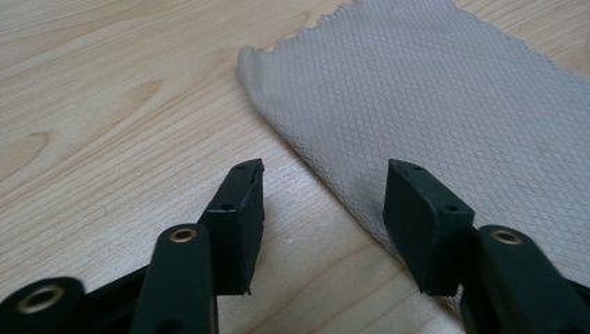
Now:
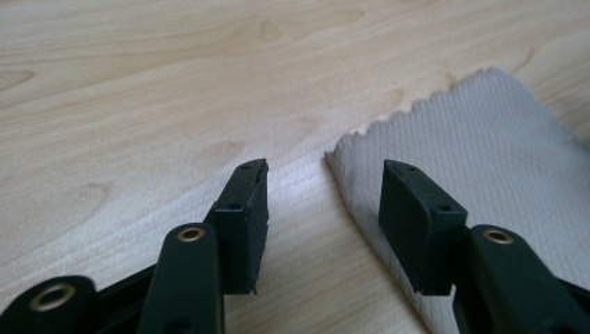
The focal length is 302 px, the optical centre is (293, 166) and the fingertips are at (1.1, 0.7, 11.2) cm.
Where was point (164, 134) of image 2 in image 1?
[94, 85]
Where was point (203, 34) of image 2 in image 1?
[123, 2]
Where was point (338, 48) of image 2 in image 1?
out of view
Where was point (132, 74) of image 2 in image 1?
[62, 45]
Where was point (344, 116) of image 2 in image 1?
[254, 42]
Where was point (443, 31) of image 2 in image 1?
out of view
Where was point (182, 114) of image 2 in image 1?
[108, 68]
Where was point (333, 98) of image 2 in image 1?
[243, 29]
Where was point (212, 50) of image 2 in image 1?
[131, 13]
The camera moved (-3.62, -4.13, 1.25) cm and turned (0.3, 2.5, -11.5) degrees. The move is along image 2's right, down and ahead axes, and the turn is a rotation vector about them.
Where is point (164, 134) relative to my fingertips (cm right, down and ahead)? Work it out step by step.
Match in image 1: (94, 85)
Lens distortion: small
Without the rotation = (94, 85) rotated by (-0.3, -2.5, 11.5) degrees = (96, 44)
Disparity in y = 44 − 134 = -90 px
Pixels from centre = 44 − 166 = -122 px
Depth = (focal length × move down − pixels from centre × move ahead) / disparity = (302 × (-4.13) − (-122) × 1.25) / (-90) = (-1247.26 − (-152.5)) / (-90) = -1094.76 / (-90) = 12.2 cm
Right of the camera = (x − centre x) × depth / focal length = (164 − 293) × 12.2 / 302 = -5.2 cm
Down from the camera = (y − centre y) × depth / focal length = (134 − 166) × 12.2 / 302 = -1.3 cm
Offset = (right, down, depth) − fingertips = (-5.2, -1.3, 12.2) − (1.1, 0.7, 11.2) = (-6.3, -2.0, 1.0) cm
Between the fingers? no
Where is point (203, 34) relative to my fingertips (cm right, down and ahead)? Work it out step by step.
Match in image 1: (123, 2)
Lens distortion: small
Without the rotation = (123, 2) rotated by (-0.3, -2.5, 11.5) degrees = (143, -32)
Disparity in y = -32 − 34 = -66 px
Pixels from centre = -32 − 166 = -198 px
Depth = (focal length × move down − pixels from centre × move ahead) / disparity = (302 × (-4.13) − (-198) × 1.25) / (-66) = (-1247.26 − (-247.5)) / (-66) = -999.76 / (-66) = 15.1 cm
Right of the camera = (x − centre x) × depth / focal length = (203 − 293) × 15.1 / 302 = -4.5 cm
Down from the camera = (y − centre y) × depth / focal length = (34 − 166) × 15.1 / 302 = -6.6 cm
Offset = (right, down, depth) − fingertips = (-4.5, -6.6, 15.1) − (1.1, 0.7, 11.2) = (-5.6, -7.3, 3.9) cm
Between the fingers? no
